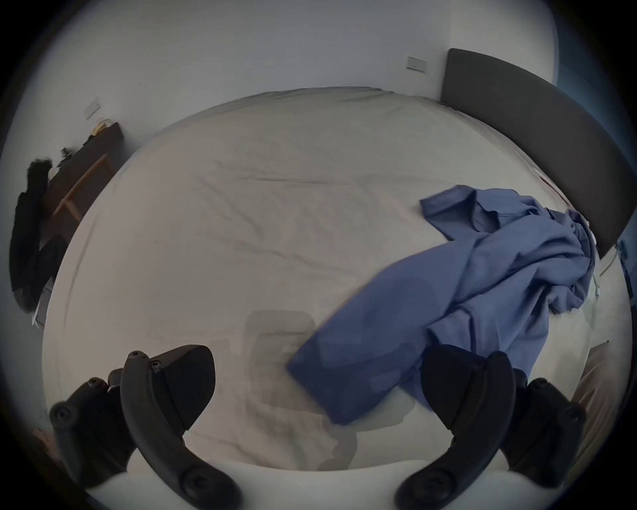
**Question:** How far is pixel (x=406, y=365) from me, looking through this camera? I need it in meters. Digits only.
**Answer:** 0.09

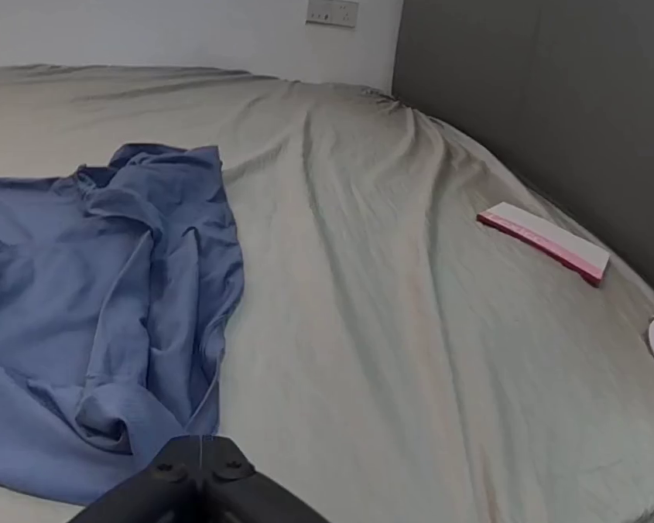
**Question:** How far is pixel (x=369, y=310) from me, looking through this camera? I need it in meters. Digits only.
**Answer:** 0.41

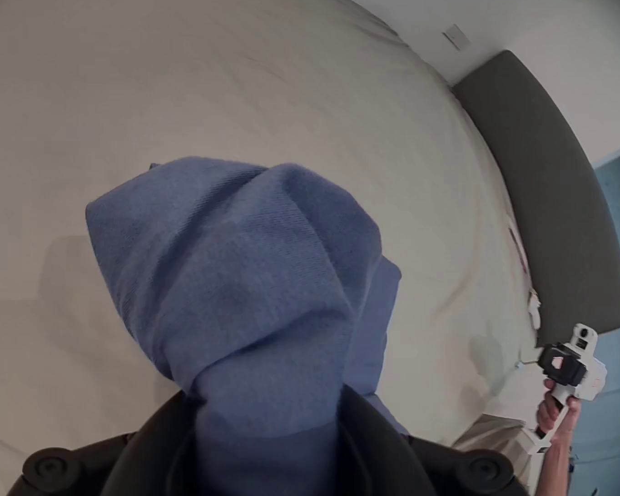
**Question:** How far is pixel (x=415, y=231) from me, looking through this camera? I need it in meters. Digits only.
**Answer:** 0.33

